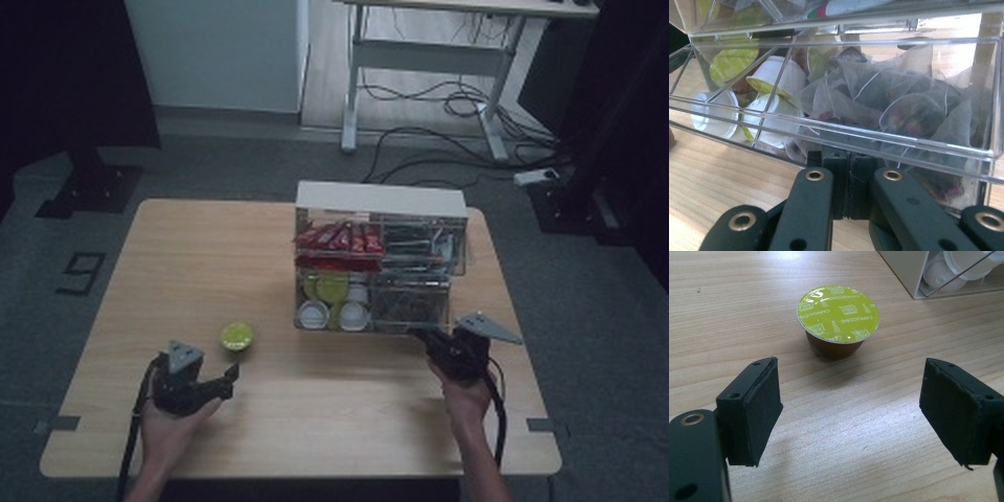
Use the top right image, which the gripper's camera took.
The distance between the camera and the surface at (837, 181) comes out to 8.1 centimeters.
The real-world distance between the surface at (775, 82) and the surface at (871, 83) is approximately 7.5 centimeters.
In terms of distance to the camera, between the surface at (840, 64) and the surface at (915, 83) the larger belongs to the surface at (840, 64).
